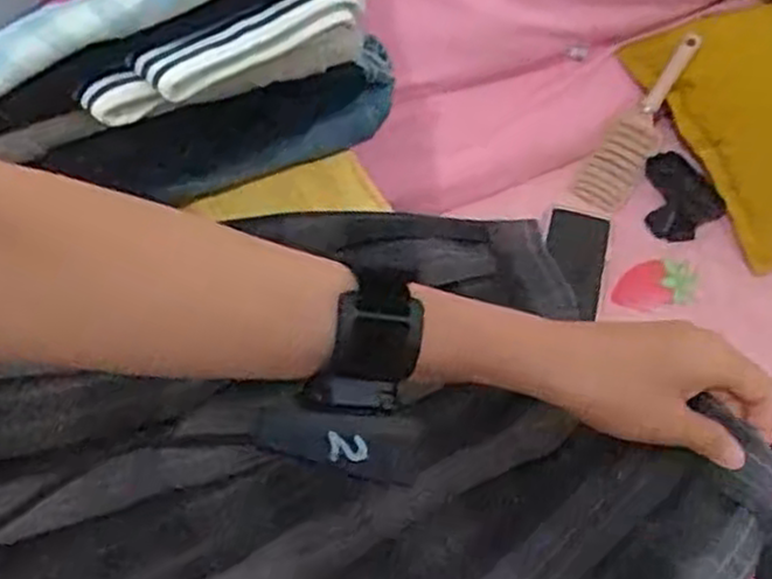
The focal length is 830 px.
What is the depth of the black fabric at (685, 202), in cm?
98.6
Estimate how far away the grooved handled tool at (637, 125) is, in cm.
100.4
